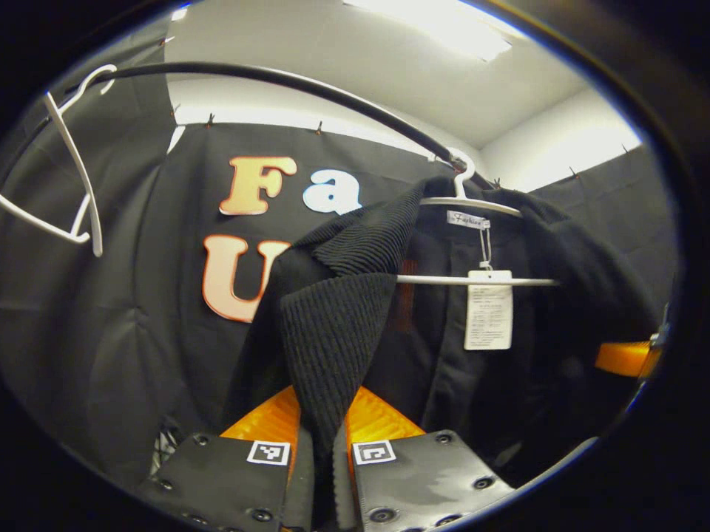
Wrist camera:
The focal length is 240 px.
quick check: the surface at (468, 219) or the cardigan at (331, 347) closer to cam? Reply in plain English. That's the cardigan at (331, 347).
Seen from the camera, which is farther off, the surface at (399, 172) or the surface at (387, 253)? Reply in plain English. Looks like the surface at (399, 172).
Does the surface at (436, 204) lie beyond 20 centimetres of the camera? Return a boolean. True
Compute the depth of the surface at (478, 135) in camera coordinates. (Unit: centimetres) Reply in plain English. 190.6 centimetres or so.
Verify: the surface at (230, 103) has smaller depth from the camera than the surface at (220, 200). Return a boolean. False
